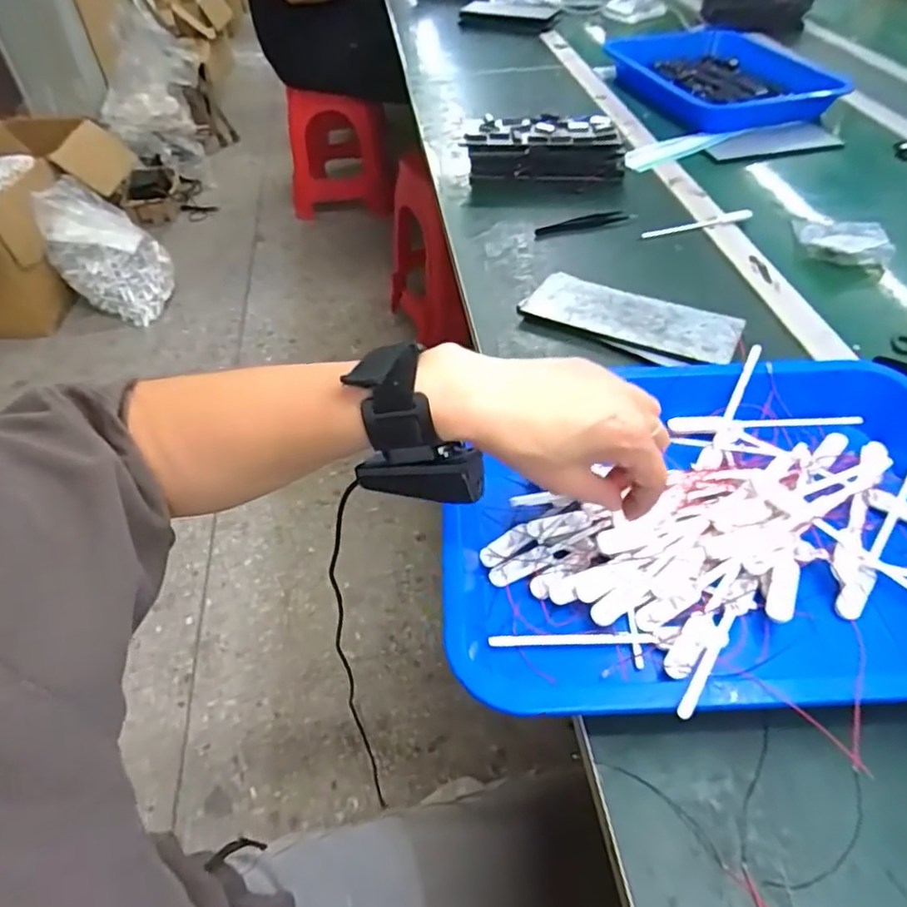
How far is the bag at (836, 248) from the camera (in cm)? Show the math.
Edges: (797, 242), (895, 247)
Physical size across the view ≈ 11.3 cm
Apparent size = √((895 - 797)² + (247 - 242)²) = 98 px
Focal length ≈ 620 px
Distance from the camera = focal length × physical size / apparent size = 620 × 11.3 / 98 = 71.5 cm
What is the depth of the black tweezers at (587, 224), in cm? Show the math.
Edges: (534, 233), (628, 214)
Physical size across the view ≈ 11.5 cm
Apparent size = √((628 - 534)² + (233 - 214)²) = 96 px
Distance from the camera = focal length × physical size / apparent size = 620 × 11.5 / 96 = 74.3 cm
